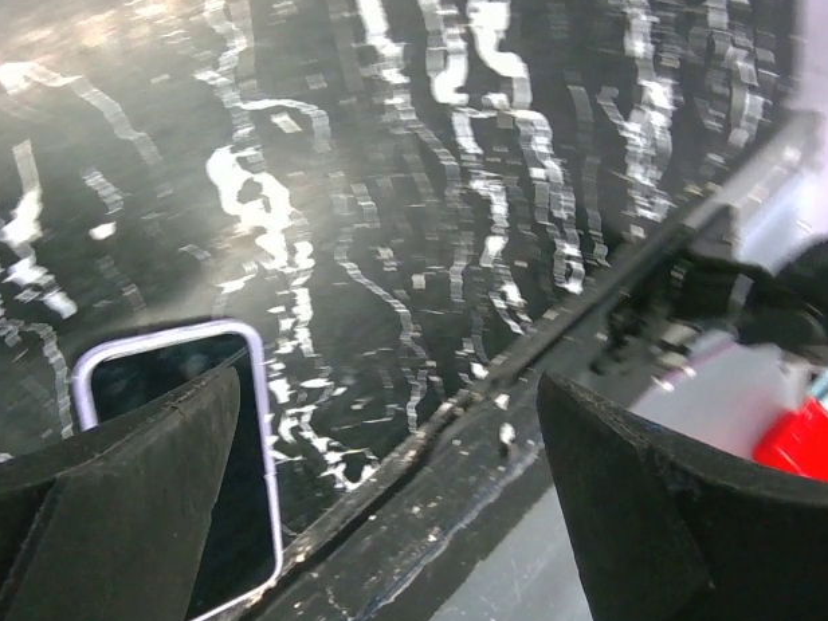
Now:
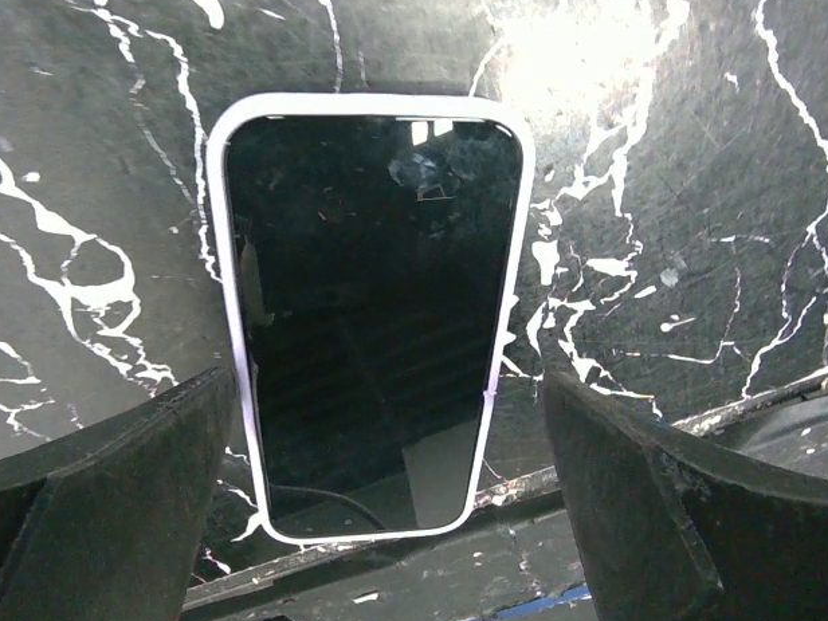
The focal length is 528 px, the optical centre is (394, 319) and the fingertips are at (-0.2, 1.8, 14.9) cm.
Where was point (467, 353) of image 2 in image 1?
[250, 455]
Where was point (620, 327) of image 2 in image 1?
[334, 414]
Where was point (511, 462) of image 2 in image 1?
[299, 520]
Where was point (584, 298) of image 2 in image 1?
[308, 404]
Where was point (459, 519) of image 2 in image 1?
[275, 572]
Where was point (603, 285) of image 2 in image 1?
[316, 393]
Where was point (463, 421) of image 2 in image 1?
[259, 499]
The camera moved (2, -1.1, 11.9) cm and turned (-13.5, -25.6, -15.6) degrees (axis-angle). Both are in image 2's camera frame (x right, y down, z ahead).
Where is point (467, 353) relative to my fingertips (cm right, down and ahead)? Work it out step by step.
Match in image 1: (250, 455)
Lens distortion: small, but the point shifts too little to triangulate reliably
Estimated depth ≈ 15.3 cm
Right of the camera = (x - centre x) * depth / focal length = (467 - 394) * 15.3 / 528 = 2.1 cm
Down from the camera = (y - centre y) * depth / focal length = (353 - 319) * 15.3 / 528 = 1.0 cm
Offset = (right, down, depth) - fingertips = (2.1, 1.0, 15.3) - (-0.2, 1.8, 14.9) = (2.3, -0.8, 0.4) cm
Between the fingers? maybe
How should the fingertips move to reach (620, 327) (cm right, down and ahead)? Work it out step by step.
Match in image 1: (334, 414)
Lens distortion: too large to triangulate
Estimated depth ≈ 16.7 cm
Right of the camera = (x - centre x) * depth / focal length = (620 - 394) * 16.7 / 528 = 7.1 cm
Down from the camera = (y - centre y) * depth / focal length = (327 - 319) * 16.7 / 528 = 0.3 cm
Offset = (right, down, depth) - fingertips = (7.1, 0.3, 16.7) - (-0.2, 1.8, 14.9) = (7.3, -1.5, 1.8) cm
Between the fingers? no
